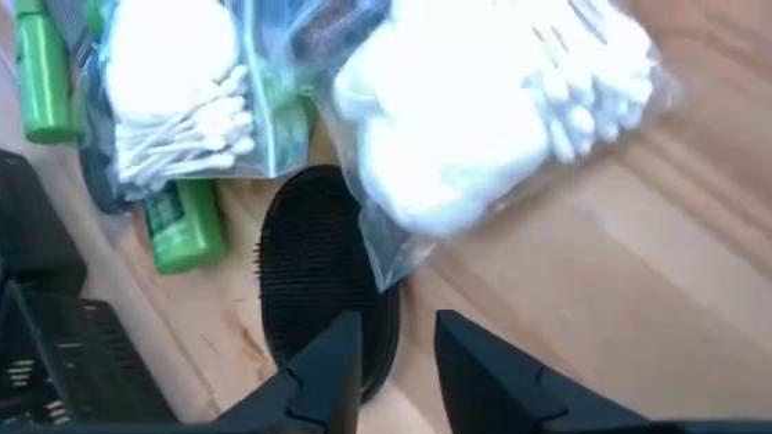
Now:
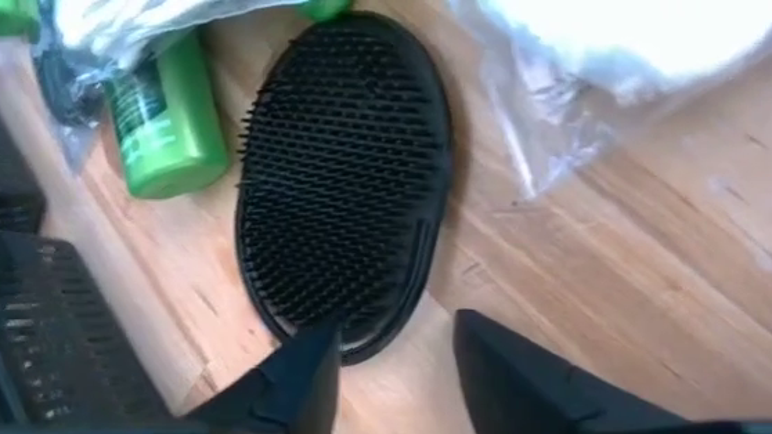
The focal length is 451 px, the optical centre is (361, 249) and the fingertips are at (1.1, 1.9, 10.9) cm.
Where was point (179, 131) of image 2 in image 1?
[193, 231]
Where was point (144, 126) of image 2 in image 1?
[169, 227]
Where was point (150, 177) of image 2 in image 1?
[173, 261]
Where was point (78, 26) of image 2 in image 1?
[128, 169]
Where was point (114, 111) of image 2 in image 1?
[147, 215]
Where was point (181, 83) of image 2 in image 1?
[194, 201]
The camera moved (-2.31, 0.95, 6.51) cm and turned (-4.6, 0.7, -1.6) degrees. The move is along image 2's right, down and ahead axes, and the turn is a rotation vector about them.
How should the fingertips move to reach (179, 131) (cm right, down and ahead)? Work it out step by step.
In image 1: (193, 231)
Lens distortion: small
With the camera's turn undone = (193, 231) rotated by (4.6, -0.7, 1.6) degrees = (187, 190)
Parallax in y = 190 - 131 = 59 px
Pixels from centre = 190 - 249 = -59 px
Depth = (focal length × move down - pixels from centre × move ahead) / parallax = (451 × 0.95 - (-59) × 6.51) / 59 = (428.45 - (-384.09)) / 59 = 812.54 / 59 = 13.8 cm
Right of the camera = (x - centre x) × depth / focal length = (179 - 361) × 13.8 / 451 = -5.6 cm
Down from the camera = (y - centre y) × depth / focal length = (131 - 249) × 13.8 / 451 = -3.6 cm
From the fingertips = (right, down, depth) - fingertips = (-5.6, -3.6, 13.8) - (1.1, 1.9, 10.9) = (-6.7, -5.5, 2.9) cm
Between the fingers? no
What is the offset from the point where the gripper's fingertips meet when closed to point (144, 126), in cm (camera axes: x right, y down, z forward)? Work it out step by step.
In image 1: (169, 227)
Lens distortion: small
With the camera's turn undone = (169, 227) rotated by (4.6, -0.7, 1.6) degrees = (162, 185)
Parallax in y = 185 - 126 = 59 px
Pixels from centre = 185 - 249 = -64 px
Depth = (focal length × move down - pixels from centre × move ahead) / parallax = (451 × 0.95 - (-64) × 6.51) / 59 = (428.45 - (-416.64)) / 59 = 845.09 / 59 = 14.3 cm
Right of the camera = (x - centre x) × depth / focal length = (144 - 361) × 14.3 / 451 = -6.9 cm
Down from the camera = (y - centre y) × depth / focal length = (126 - 249) × 14.3 / 451 = -3.9 cm
From the fingertips = (right, down, depth) - fingertips = (-6.9, -3.9, 14.3) - (1.1, 1.9, 10.9) = (-8.0, -5.8, 3.4) cm
Between the fingers? no
